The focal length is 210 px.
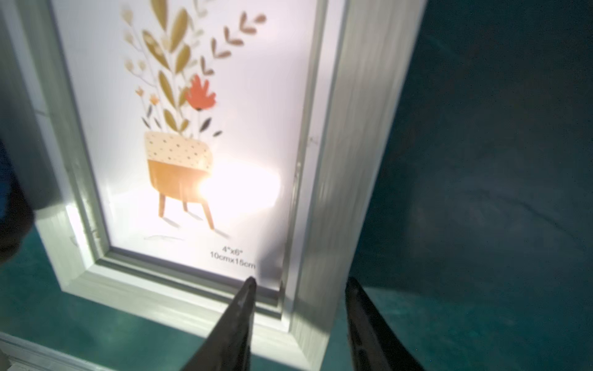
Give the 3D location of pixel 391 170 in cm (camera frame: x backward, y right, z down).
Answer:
(-8.0, 3.8, -0.5)

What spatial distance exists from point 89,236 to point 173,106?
83 mm

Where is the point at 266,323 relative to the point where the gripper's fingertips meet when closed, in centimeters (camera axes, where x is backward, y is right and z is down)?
(-0.6, -1.4, 1.2)

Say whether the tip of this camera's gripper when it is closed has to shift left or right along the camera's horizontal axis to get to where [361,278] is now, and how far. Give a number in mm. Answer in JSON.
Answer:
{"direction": "right", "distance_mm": 32}

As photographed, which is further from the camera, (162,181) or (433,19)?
(162,181)

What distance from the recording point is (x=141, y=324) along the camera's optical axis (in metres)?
0.146

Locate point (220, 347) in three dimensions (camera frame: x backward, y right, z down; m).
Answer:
(-0.059, -0.021, 0.044)

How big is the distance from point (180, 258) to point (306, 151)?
3.33 inches

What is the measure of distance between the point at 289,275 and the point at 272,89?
0.229ft

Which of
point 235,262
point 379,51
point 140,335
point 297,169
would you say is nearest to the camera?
point 379,51

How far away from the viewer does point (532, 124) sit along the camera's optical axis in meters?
0.066

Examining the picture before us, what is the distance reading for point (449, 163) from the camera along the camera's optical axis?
2.96 inches

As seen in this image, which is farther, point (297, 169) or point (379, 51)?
point (297, 169)

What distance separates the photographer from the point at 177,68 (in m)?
0.074

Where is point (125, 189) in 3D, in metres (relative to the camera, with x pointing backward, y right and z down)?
(-0.097, -0.079, 0.002)

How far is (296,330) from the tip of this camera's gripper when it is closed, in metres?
0.015

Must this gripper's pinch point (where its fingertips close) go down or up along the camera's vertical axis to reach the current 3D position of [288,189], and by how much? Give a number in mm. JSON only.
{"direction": "up", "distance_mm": 49}

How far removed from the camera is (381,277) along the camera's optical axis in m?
0.097

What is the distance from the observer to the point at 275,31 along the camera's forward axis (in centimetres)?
6.5

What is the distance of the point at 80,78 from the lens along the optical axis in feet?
0.271

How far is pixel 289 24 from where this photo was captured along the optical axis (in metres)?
0.064

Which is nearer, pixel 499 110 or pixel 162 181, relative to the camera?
pixel 499 110

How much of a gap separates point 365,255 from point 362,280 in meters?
0.013

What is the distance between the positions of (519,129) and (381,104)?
1.89 inches

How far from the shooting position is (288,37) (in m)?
0.065

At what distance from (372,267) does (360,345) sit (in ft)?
0.096

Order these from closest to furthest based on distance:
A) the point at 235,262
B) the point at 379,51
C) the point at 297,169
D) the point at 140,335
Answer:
the point at 379,51, the point at 297,169, the point at 235,262, the point at 140,335
